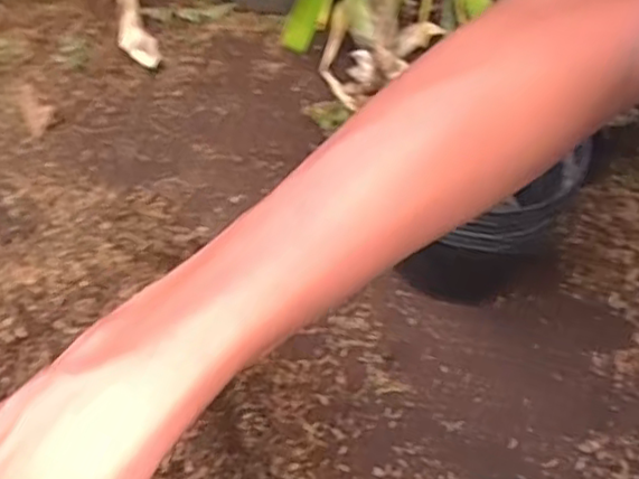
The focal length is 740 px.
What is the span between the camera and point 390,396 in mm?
670

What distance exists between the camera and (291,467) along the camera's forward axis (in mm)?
596

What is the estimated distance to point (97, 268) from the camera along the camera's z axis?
613mm

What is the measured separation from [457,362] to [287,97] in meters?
0.37

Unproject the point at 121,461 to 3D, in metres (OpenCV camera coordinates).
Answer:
(-0.062, 0.069, 0.237)

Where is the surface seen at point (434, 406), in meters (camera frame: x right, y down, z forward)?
(0.100, 0.145, 0.666)

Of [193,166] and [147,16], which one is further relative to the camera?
[147,16]

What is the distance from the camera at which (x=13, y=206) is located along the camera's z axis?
75.2cm

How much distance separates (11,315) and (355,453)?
0.30 m

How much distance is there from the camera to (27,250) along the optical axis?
685mm

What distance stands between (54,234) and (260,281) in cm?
49.9

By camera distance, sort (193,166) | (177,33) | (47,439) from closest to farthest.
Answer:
(47,439) < (193,166) < (177,33)

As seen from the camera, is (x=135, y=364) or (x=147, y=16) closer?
(x=135, y=364)

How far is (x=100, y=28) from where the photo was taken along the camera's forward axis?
933 mm

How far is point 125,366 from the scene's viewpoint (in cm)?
24.2

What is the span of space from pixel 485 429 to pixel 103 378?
47.9cm

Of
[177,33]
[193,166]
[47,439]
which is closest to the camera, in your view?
[47,439]

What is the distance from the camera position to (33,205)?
29.51 inches

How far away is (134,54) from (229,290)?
2.332 ft

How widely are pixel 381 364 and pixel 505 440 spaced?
12.2 centimetres

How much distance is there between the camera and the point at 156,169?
796mm

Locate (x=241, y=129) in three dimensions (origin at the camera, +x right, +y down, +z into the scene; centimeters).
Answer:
(-9.1, -12.8, 85.1)

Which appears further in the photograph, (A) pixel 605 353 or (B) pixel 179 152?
(B) pixel 179 152
